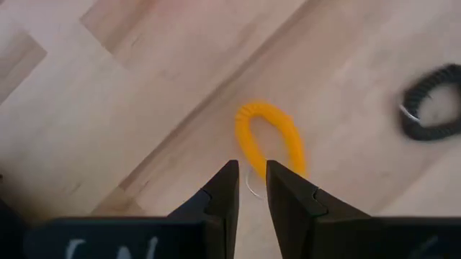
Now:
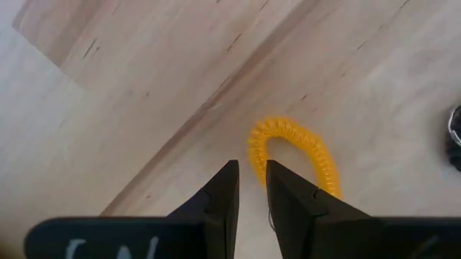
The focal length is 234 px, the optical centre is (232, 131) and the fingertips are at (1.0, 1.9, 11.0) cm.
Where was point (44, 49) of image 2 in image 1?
[102, 39]
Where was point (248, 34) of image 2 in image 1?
[254, 36]
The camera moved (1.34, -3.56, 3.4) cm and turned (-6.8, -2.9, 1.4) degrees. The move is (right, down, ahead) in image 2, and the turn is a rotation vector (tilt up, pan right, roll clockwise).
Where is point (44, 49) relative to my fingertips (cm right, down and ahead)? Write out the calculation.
Match in image 1: (102, 39)
Lens distortion: small
With the camera's turn undone = (102, 39) rotated by (6.8, 2.9, -1.4) degrees = (108, 12)
Parallax in x = 108 − 44 = 64 px
Pixels from centre = 108 − 232 = -124 px
Depth = (focal length × move right − pixels from centre × move ahead) ÷ parallax = (234 × 1.34 − (-124) × 3.4) ÷ 64 = (313.56 − (-421.6)) ÷ 64 = 735.16 ÷ 64 = 11.5 cm
Right of the camera ≈ -9.4 cm
Down from the camera ≈ -4.1 cm
From the fingertips = (right, down, depth) − fingertips = (-9.4, -4.1, 11.5) − (1.0, 1.9, 11.0) = (-10.4, -6.0, 0.5) cm
Between the fingers? no
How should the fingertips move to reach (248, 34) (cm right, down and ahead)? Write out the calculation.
Match in image 1: (254, 36)
Lens distortion: small
With the camera's turn undone = (254, 36) rotated by (6.8, 2.9, -1.4) degrees = (265, 0)
Parallax in y = 0 − 34 = -34 px
Pixels from centre = 0 − 131 = -131 px
Depth = (focal length × move down − pixels from centre × move ahead) ÷ parallax = (234 × (-3.56) − (-131) × 3.4) ÷ (-34) = (-833.04 − (-445.4)) ÷ (-34) = -387.64 ÷ (-34) = 11.4 cm
Right of the camera = (x − centre x) × depth ÷ focal length = (248 − 232) × 11.4 ÷ 234 = 0.8 cm
Down from the camera = (y − centre y) × depth ÷ focal length = (34 − 131) × 11.4 ÷ 234 = -4.7 cm
From the fingertips = (right, down, depth) − fingertips = (0.8, -4.7, 11.4) − (1.0, 1.9, 11.0) = (-0.2, -6.6, 0.4) cm
Between the fingers? no
